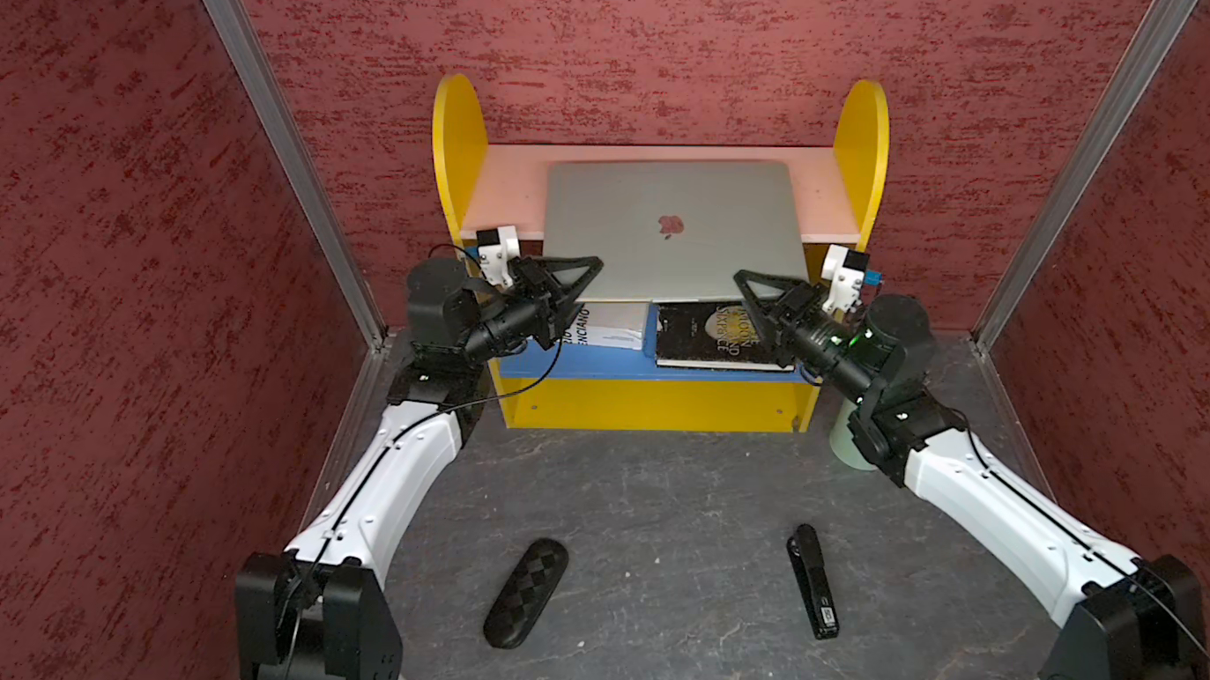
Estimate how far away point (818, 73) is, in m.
0.881
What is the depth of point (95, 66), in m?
0.640
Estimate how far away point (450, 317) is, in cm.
59.5
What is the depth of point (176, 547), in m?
0.756
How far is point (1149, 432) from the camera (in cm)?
86.7
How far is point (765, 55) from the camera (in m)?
0.866
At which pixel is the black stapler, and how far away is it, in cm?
(805, 544), 90.1 cm
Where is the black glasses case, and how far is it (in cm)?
(530, 587), 87.5 cm
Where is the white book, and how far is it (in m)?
(603, 336), 0.998 m
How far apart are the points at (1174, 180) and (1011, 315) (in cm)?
39.4
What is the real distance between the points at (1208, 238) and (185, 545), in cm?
129.4
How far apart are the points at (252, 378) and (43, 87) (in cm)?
40.5
